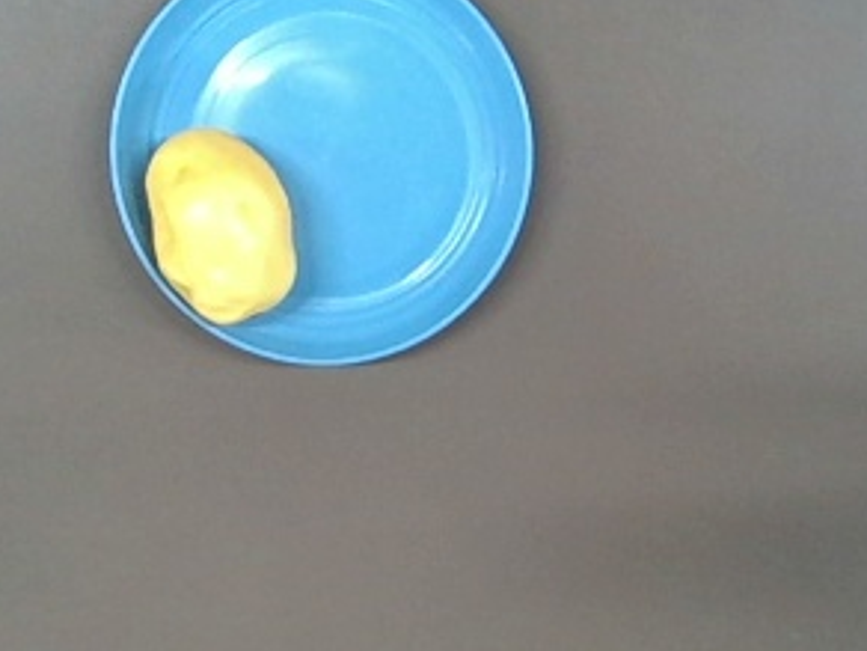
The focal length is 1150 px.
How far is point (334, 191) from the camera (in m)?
0.564
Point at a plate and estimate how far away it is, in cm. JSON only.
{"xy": [331, 52], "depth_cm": 55.2}
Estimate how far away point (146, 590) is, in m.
0.599
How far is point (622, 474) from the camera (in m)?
0.592
